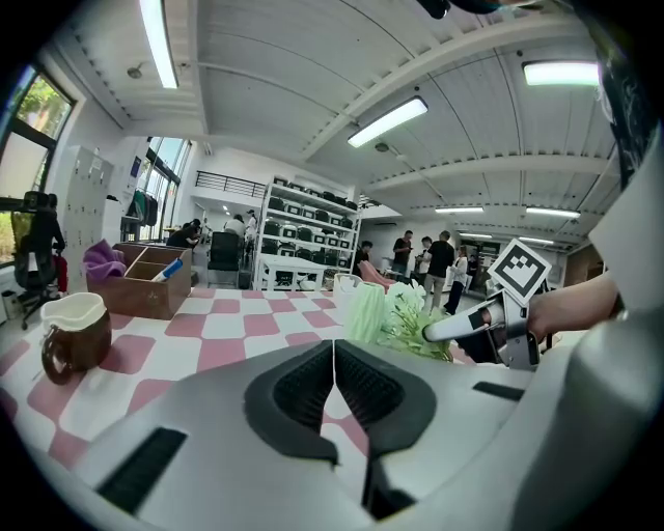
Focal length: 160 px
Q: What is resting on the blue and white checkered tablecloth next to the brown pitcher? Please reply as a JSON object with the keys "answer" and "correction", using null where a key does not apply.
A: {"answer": "a brown box holding a purple cloth", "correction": "The checkered tablecloth is pink and white, not blue and white."}
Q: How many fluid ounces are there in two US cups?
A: There are 16 US fluid ounces in two US cups.
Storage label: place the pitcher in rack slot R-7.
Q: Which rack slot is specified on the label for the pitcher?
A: The label specifies rack slot R-7.
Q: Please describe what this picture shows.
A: A fisheye view from above a gripper shows a checkered table with a brown pitcher, a box and some flowers, in a large white room with shelves and several people in the background.
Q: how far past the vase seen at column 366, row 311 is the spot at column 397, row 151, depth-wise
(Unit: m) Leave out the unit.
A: 1.81
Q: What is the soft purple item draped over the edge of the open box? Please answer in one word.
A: Cloth
